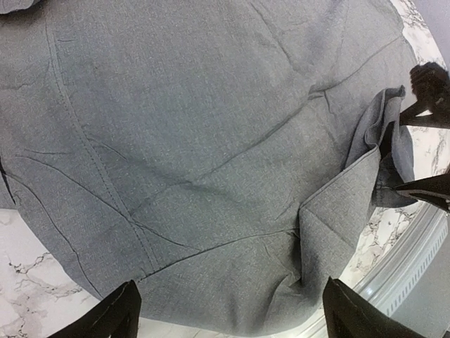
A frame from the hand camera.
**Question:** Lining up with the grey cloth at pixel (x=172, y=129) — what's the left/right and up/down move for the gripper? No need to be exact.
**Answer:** The in-plane displacement between the gripper axis and the grey cloth at pixel (x=172, y=129) amounts to 47 millimeters to the left and 42 millimeters up.

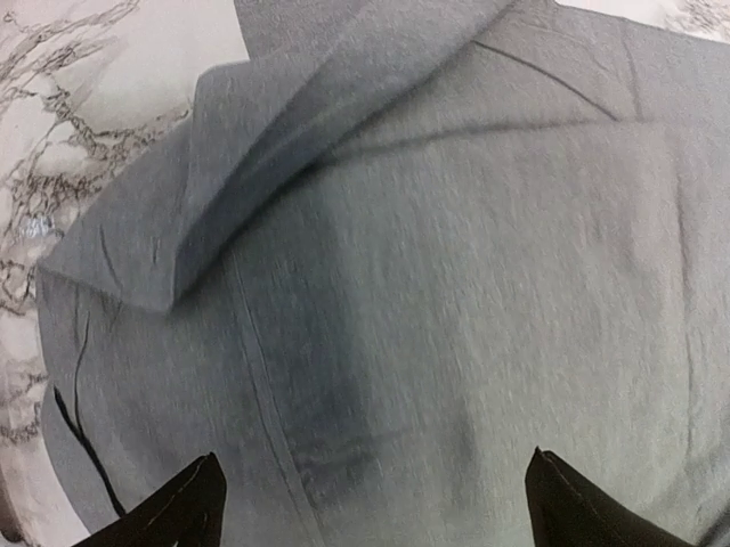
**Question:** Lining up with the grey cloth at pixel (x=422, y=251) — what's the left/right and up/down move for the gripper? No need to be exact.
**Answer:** The in-plane displacement between the gripper axis and the grey cloth at pixel (x=422, y=251) amounts to 18 millimeters to the right and 37 millimeters up.

